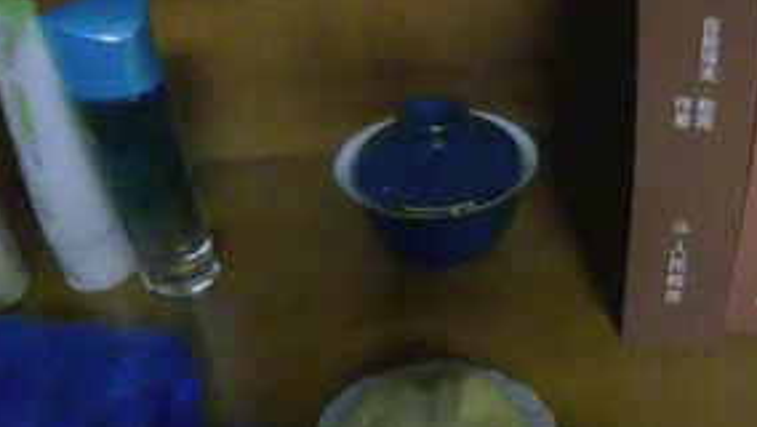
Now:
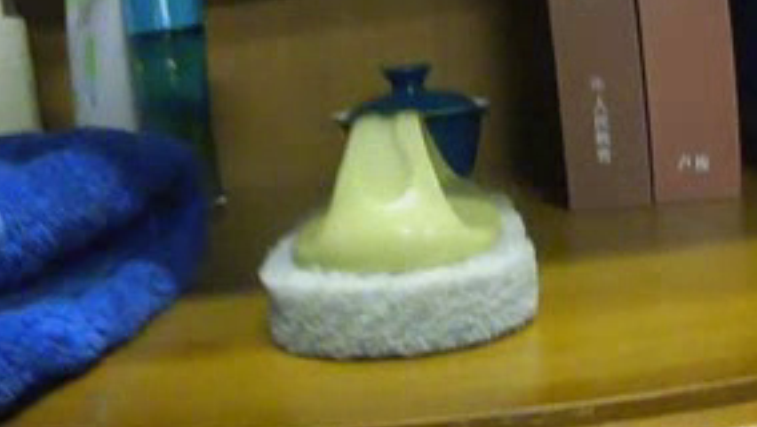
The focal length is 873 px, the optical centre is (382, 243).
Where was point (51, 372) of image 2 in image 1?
out of view
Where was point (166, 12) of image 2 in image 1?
[116, 77]
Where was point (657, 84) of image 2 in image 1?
[754, 222]
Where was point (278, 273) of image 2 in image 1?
out of view
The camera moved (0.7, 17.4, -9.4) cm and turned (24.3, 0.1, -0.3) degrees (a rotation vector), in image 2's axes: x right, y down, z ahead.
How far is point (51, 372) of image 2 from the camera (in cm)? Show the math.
Same point in image 1: out of view, so can't triangulate
Estimated depth ≈ 20.0 cm
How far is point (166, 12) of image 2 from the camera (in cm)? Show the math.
Same point in image 1: (116, 77)
Lens distortion: too large to triangulate
Estimated depth ≈ 37.2 cm
